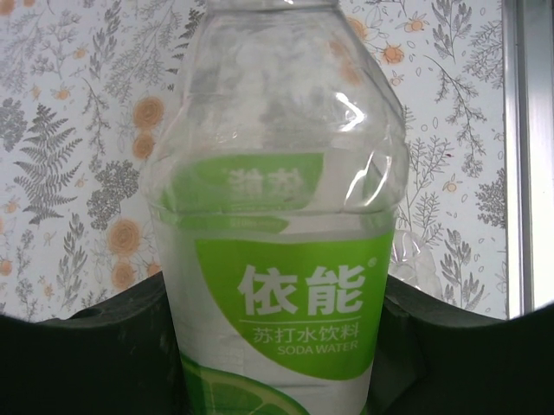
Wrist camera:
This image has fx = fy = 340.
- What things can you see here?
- A soda water bottle, black gripper fingers, a floral-patterned surface and a metallic edge.
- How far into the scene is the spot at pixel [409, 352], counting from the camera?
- 71 millimetres
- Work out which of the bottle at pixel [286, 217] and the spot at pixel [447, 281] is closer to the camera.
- The bottle at pixel [286, 217]
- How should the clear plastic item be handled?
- Gently, without squeezing it too hard.
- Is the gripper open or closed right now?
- It is closed around a clear plastic bottle.
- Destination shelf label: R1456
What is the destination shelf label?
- R1456
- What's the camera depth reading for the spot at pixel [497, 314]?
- 286 millimetres
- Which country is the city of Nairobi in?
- Kenya
